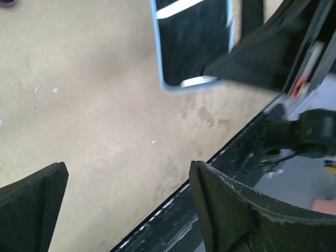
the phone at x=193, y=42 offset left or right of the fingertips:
right: 6.1 cm
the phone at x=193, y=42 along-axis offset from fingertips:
13.5 cm
